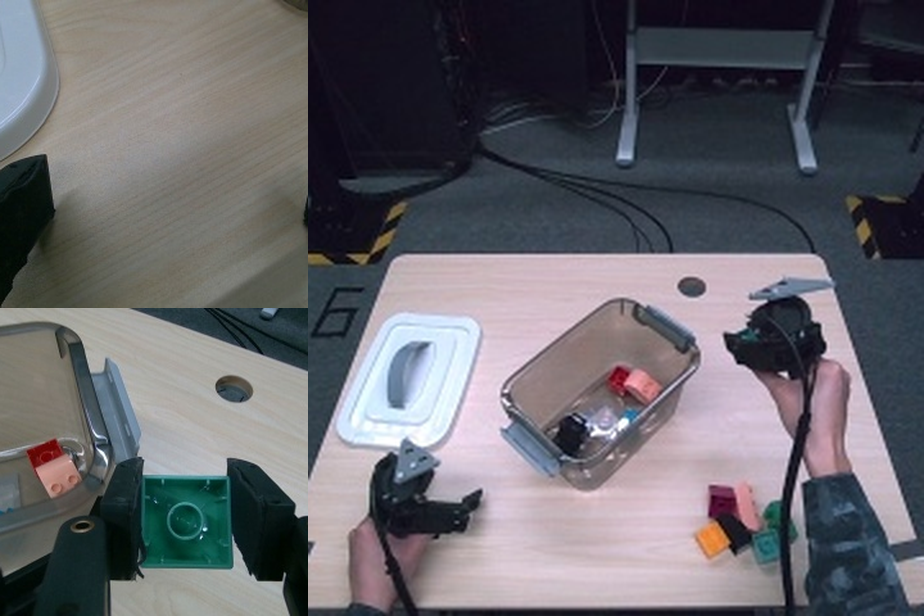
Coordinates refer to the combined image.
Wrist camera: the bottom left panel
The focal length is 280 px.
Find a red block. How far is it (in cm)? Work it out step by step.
Position in the image: (45, 454)
Opposite edges: (29, 460), (59, 445)
Apparent size = sqrt((59 - 29)^2 + (460 - 445)^2) = 34 px
True size: about 3.2 cm
Depth = focal length * true size / apparent size = 280 * 3.2 / 34 = 26.4 cm
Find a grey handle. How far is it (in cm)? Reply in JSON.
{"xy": [118, 410], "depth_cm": 20.5}
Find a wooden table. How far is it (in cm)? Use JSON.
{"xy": [305, 436], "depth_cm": 33.2}
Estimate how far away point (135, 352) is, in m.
0.397
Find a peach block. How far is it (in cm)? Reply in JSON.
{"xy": [59, 477], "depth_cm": 25.2}
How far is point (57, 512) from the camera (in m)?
0.141
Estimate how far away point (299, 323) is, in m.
1.516
